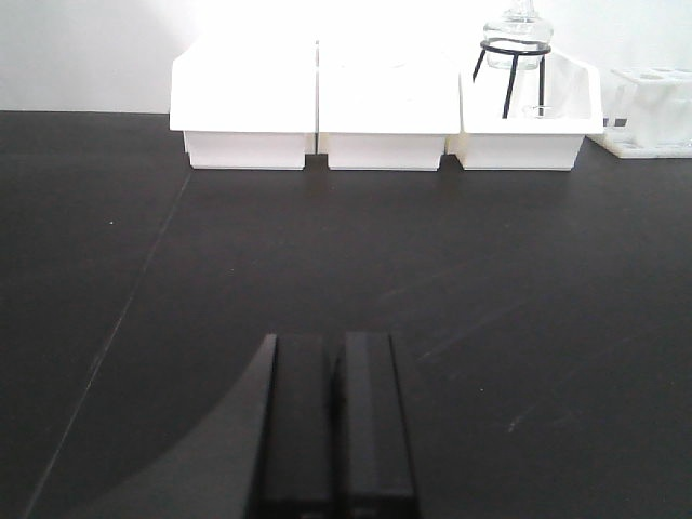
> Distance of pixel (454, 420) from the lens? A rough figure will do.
30 cm
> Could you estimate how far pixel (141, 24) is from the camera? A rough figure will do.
70 cm
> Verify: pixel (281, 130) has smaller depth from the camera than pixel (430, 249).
no
